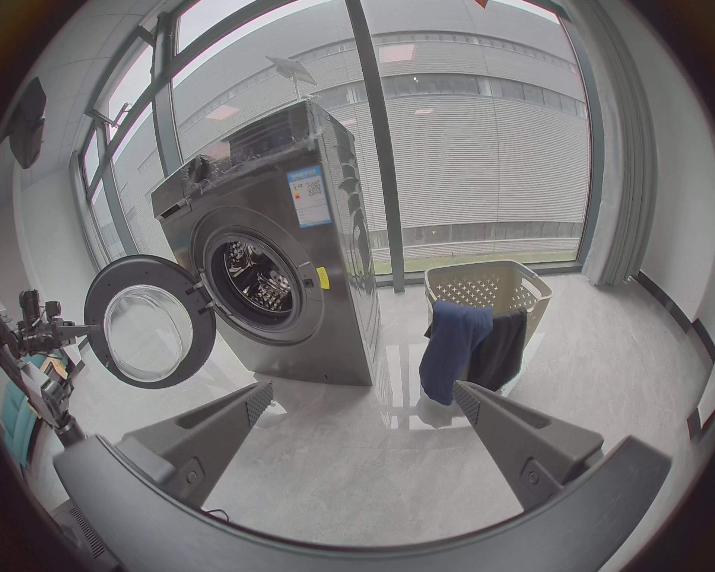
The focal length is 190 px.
In camera coordinates, pixel [460, 421] has a depth of 49 centimetres.
The camera is separated from pixel [306, 142] by 28 centimetres.
The distance from the camera to pixel [255, 309] is 63 centimetres.
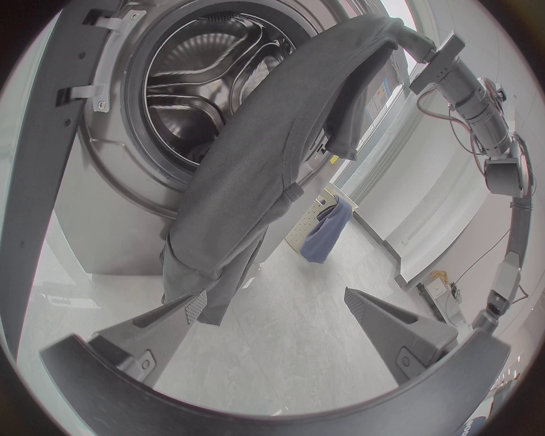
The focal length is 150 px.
In camera coordinates, pixel [405, 222] has a depth of 180 centimetres.
The camera is separated from pixel [303, 329] by 44 centimetres.
The distance from the camera to pixel [278, 316] is 44 centimetres.
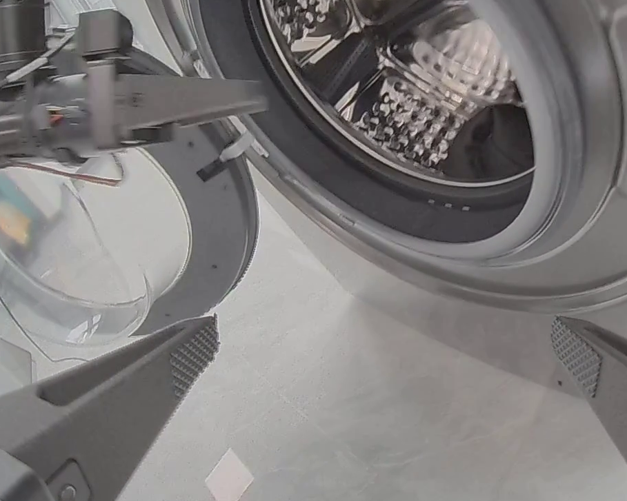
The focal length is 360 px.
In camera coordinates, pixel [490, 81] has a depth of 44 centimetres.
The camera is separated from pixel [496, 16] by 10 centimetres.
The distance from the camera to pixel [436, 321] is 48 centimetres.
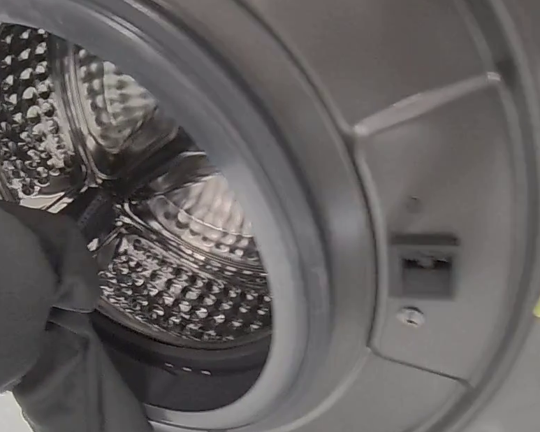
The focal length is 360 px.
In camera coordinates, pixel [420, 373] has a depth of 14 centimetres.
The camera is separated from pixel [275, 251] by 13 centimetres.
The distance from the camera to pixel [244, 42] is 10 centimetres.
